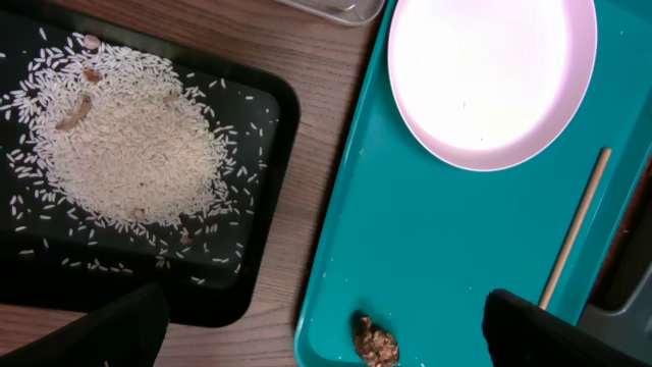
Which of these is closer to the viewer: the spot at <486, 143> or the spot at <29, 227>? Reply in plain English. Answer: Checking the spot at <486, 143> against the spot at <29, 227>, the one with less depth is the spot at <29, 227>.
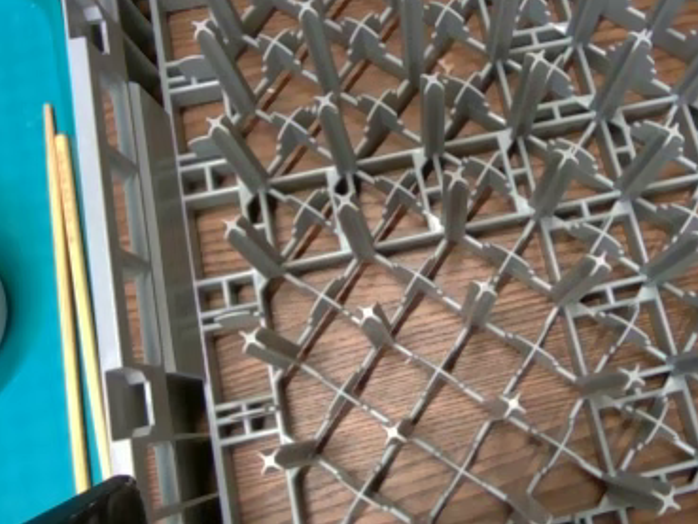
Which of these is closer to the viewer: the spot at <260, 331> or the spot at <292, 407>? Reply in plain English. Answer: Checking the spot at <260, 331> against the spot at <292, 407>, the one with less depth is the spot at <260, 331>.
